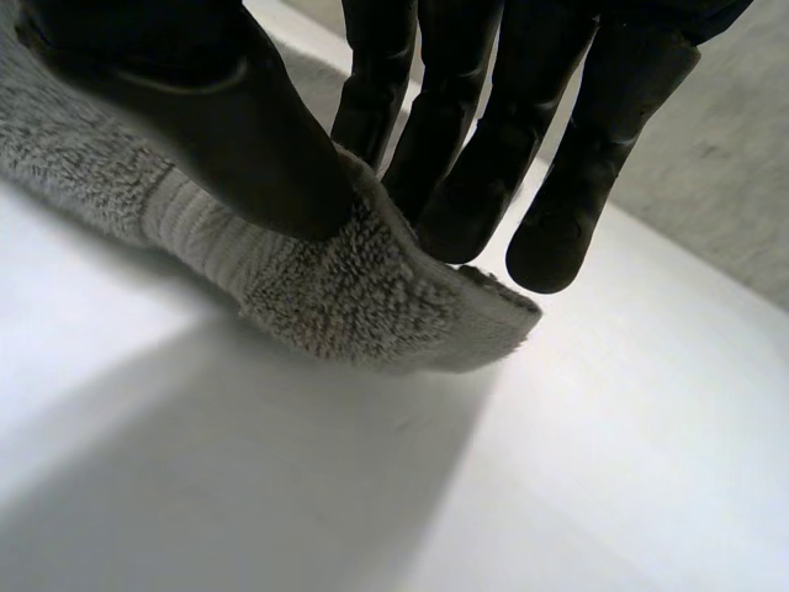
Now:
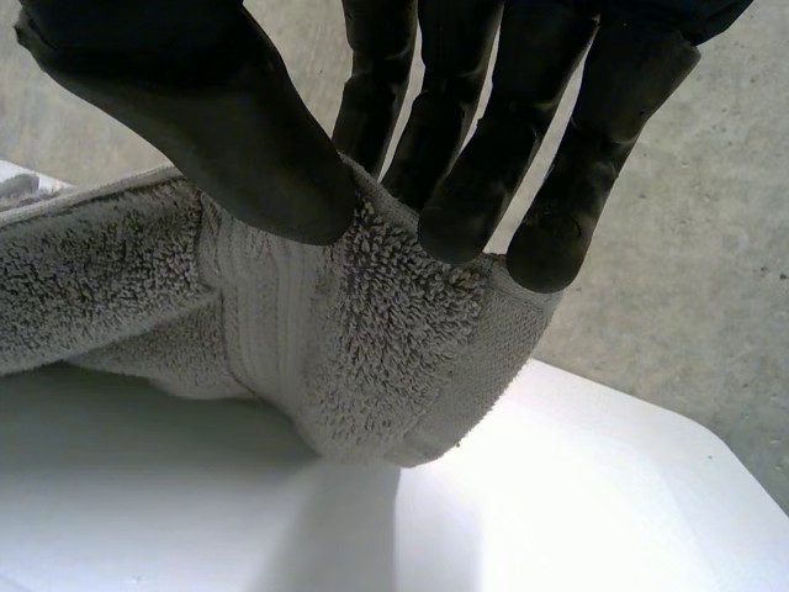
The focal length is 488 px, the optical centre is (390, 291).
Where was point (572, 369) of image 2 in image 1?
[685, 245]
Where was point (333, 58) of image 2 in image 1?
out of view
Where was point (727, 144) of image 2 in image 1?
out of view
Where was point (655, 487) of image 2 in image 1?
[764, 361]
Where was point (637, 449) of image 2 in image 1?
[748, 328]
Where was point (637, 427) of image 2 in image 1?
[749, 312]
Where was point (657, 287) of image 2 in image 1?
out of view
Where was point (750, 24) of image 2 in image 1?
out of view
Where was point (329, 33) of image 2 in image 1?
out of view
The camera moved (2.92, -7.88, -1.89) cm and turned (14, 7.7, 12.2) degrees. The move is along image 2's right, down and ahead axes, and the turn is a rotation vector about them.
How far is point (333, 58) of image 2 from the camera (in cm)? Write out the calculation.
Match in image 1: out of view, so can't triangulate
Depth ~ 65.1 cm
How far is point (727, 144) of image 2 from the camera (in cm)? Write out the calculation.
Match in image 1: out of view, so can't triangulate
Depth ~ 56.8 cm
